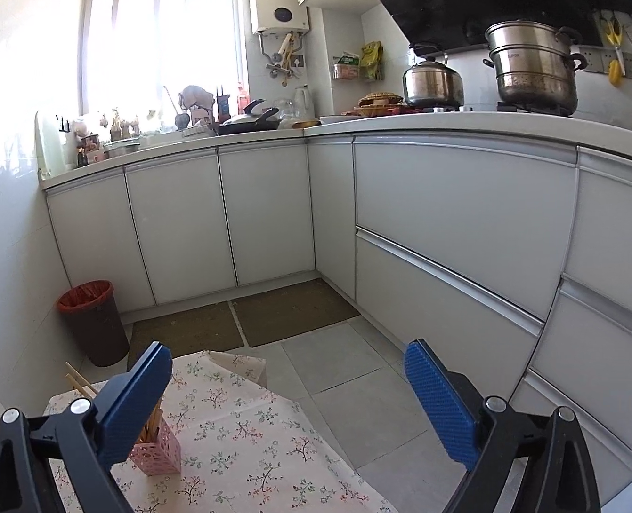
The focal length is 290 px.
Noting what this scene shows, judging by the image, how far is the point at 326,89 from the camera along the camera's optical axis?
57.86 inches

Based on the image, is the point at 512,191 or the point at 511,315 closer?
the point at 512,191

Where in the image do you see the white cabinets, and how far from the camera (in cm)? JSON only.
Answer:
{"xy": [459, 253], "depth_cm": 62.5}

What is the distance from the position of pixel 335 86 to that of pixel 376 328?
1.28m

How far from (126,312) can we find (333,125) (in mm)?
1228

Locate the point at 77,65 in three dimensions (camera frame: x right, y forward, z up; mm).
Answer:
(-1443, 1031, 1236)

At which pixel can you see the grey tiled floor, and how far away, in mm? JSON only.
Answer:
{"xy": [342, 405], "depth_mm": 790}

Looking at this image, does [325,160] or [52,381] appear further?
[325,160]

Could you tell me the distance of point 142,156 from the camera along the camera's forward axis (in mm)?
962

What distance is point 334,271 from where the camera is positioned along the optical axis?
4.273 ft

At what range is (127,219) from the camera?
102.0cm

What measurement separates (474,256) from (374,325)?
643 mm

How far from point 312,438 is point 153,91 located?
1915 mm

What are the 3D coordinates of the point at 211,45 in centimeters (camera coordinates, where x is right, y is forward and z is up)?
(-63.3, 141.3, 137.1)

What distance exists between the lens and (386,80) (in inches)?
54.23

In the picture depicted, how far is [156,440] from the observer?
0.31 meters

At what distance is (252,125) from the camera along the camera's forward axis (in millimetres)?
1218

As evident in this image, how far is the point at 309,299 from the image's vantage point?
1.37 meters

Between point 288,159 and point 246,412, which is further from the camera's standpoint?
point 288,159
